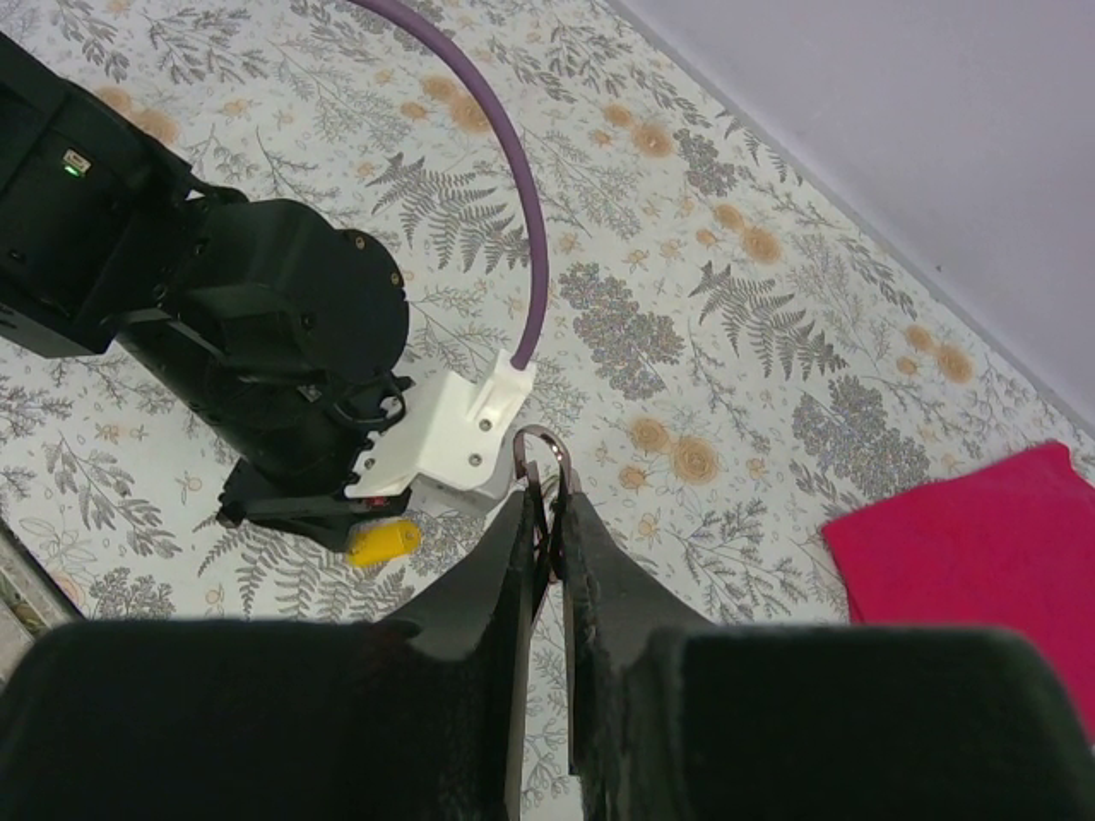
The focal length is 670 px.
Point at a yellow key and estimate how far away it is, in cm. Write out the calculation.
Location: (382, 543)
Edges: (348, 553), (420, 532)
Size in pixels = √((420 − 348)² + (553 − 532)²) = 75 px
Actual size ≈ 4.8 cm
Distance = focal length × actual size ÷ size in pixels = 670 × 4.8 ÷ 75 = 42.9 cm
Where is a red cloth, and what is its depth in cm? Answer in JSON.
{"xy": [989, 546], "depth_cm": 53.8}
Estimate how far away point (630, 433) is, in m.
0.518
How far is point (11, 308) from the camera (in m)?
0.208
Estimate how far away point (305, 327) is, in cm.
22.3
